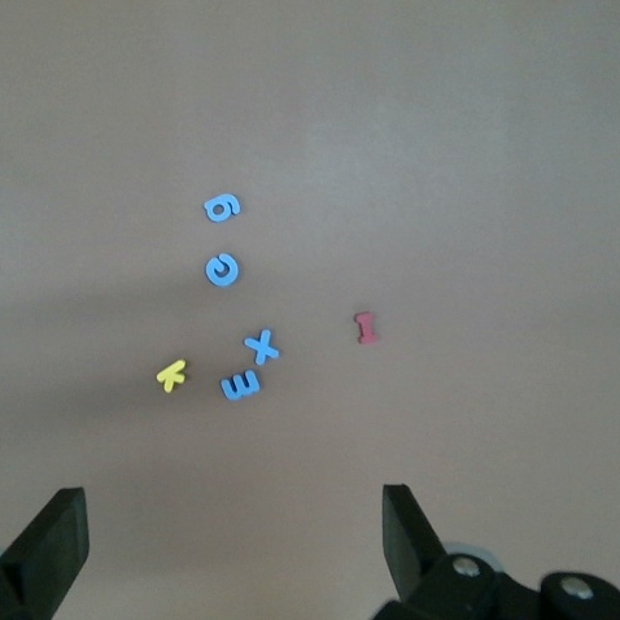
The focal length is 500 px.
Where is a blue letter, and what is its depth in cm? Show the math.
Location: (247, 385)
Edge pixels: (223, 392), (257, 379)
Apparent size = sqrt((257 - 223)^2 + (392 - 379)^2) = 36 px
Actual size: about 3.9 cm
Depth = focal length * actual size / apparent size = 500 * 3.9 / 36 = 54.2 cm
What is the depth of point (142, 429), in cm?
54.2
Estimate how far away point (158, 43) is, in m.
0.479
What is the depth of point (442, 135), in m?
0.491
